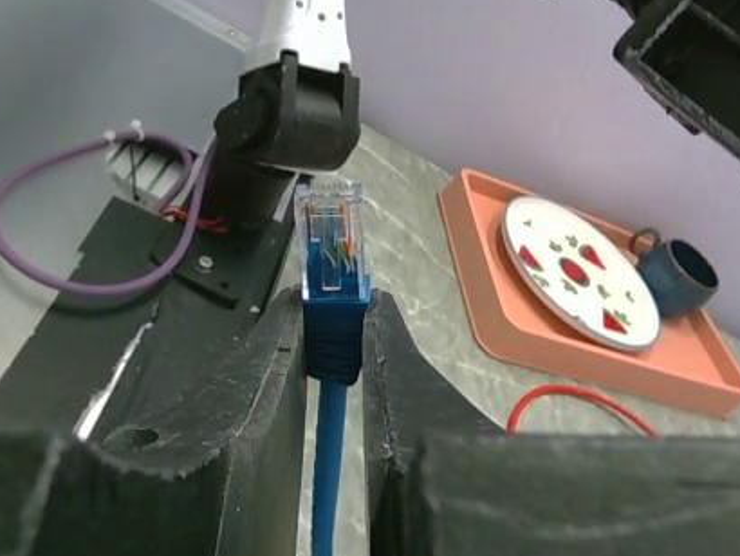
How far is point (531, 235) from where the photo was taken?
0.773 m

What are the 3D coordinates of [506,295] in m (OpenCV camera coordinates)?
(0.130, 0.016, 0.687)

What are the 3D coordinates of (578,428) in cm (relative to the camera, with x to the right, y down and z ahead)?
(18.3, 13.1, 63.9)

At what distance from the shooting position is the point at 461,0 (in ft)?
2.401

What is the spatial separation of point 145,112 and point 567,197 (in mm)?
519

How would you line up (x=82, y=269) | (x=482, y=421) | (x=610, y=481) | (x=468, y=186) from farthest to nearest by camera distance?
(x=468, y=186), (x=82, y=269), (x=482, y=421), (x=610, y=481)

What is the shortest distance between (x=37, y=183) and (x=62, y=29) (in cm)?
20.8

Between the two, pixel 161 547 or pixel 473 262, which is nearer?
pixel 161 547

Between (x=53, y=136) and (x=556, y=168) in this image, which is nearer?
(x=53, y=136)

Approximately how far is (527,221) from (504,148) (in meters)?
0.109

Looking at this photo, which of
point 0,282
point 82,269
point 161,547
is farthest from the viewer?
point 82,269

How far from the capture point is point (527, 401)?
622 millimetres

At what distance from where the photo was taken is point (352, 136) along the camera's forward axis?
0.504 metres

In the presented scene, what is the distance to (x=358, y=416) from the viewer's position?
51.6 cm

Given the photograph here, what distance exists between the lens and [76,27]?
0.634 metres

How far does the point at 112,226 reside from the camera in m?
0.504

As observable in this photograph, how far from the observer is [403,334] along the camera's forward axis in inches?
4.53

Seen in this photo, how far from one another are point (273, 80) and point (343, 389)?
36.4 cm

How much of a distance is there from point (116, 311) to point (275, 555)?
1.295ft

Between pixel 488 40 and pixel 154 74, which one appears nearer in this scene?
pixel 154 74

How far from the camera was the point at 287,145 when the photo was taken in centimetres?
47.7

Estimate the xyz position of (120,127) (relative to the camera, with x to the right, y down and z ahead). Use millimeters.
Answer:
(-207, -125, 577)

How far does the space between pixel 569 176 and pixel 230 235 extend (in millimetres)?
474
